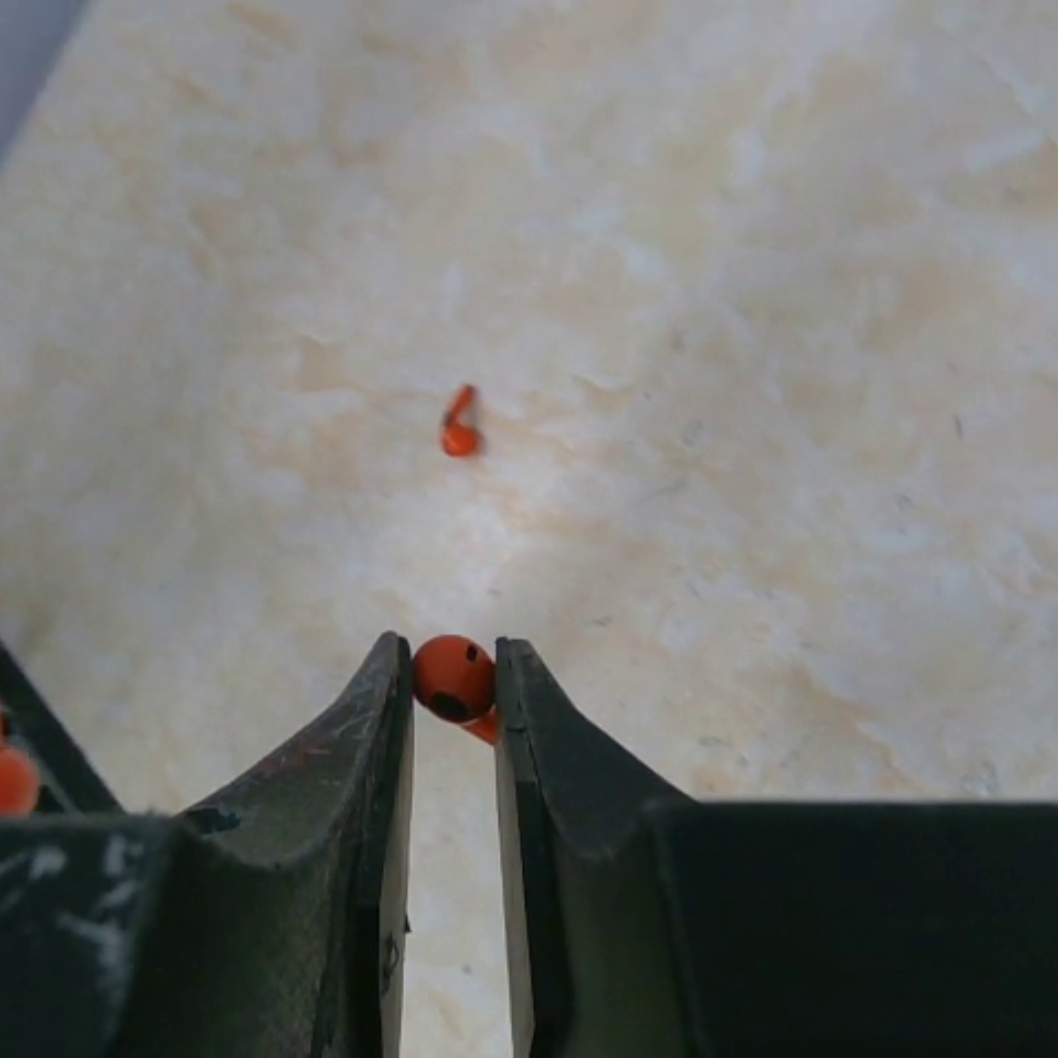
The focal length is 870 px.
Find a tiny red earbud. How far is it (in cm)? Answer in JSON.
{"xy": [452, 677], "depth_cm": 13.9}
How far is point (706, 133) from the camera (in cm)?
34.9
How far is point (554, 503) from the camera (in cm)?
35.6
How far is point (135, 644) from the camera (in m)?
0.452
